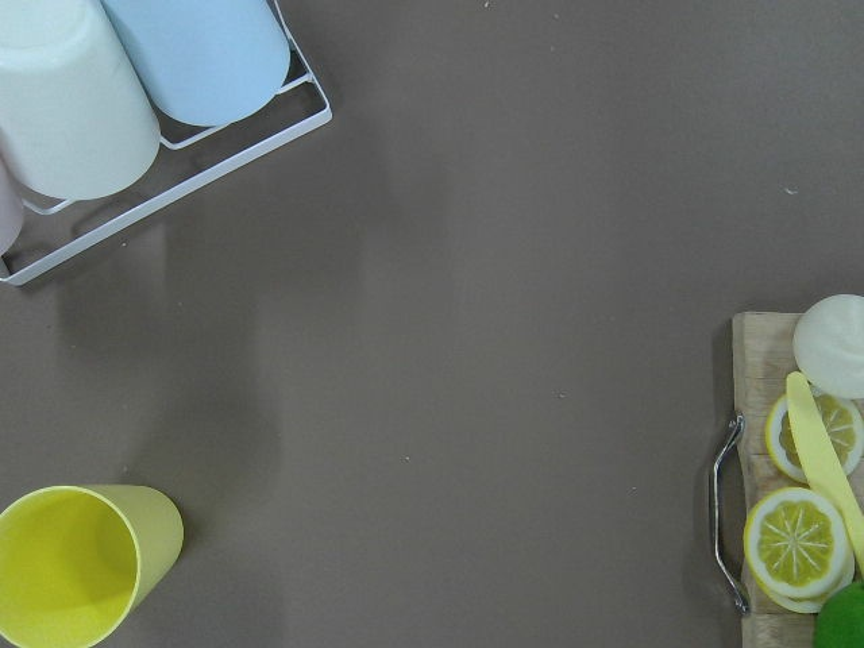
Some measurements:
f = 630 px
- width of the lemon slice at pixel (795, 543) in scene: 58 mm
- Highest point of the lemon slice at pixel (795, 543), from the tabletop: 34 mm
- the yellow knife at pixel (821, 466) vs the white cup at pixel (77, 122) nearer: the white cup
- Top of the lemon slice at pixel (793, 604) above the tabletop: 29 mm
